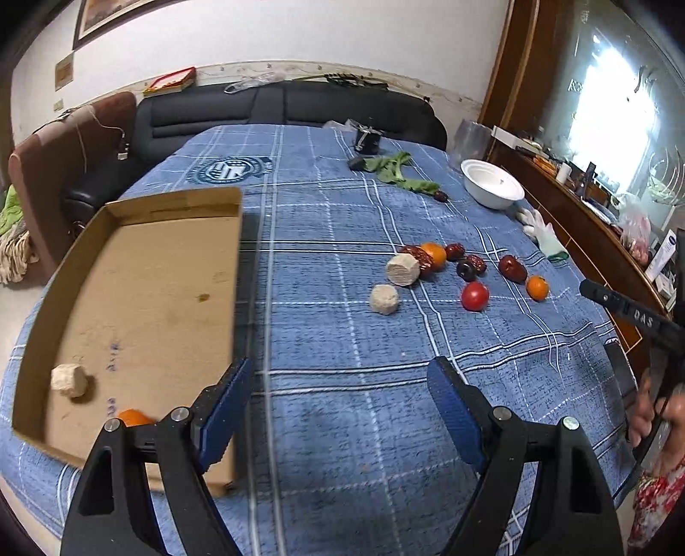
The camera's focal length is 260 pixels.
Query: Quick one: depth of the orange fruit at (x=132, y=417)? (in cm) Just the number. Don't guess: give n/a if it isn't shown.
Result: 10.6
